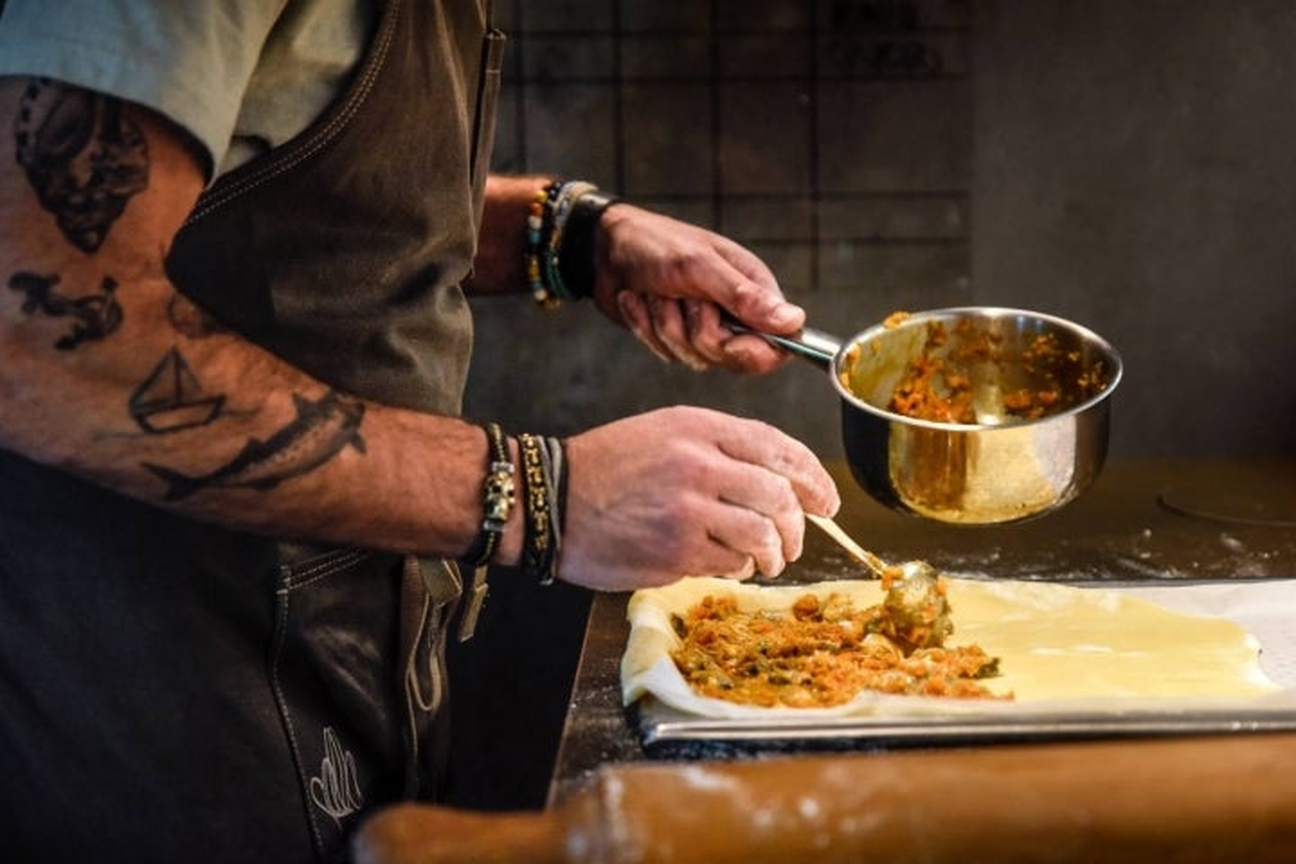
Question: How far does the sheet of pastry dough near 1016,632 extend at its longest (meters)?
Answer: approximately 0.36 meters

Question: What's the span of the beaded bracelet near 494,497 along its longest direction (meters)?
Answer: approximately 0.07 meters

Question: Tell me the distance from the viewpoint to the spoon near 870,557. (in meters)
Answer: approximately 1.50 meters

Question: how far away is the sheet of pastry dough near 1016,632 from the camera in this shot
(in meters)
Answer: approximately 1.47 meters

